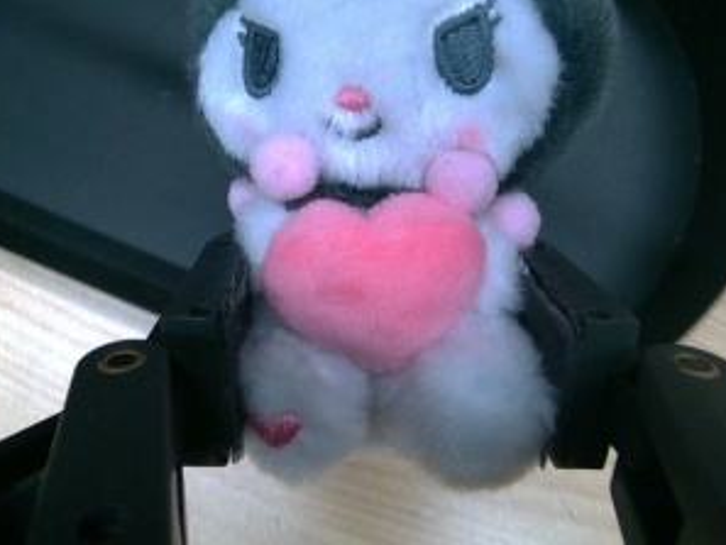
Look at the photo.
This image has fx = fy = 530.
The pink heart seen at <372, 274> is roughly 2.7 cm across.
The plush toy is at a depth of 6.6 cm.
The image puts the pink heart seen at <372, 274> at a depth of 6.6 cm.
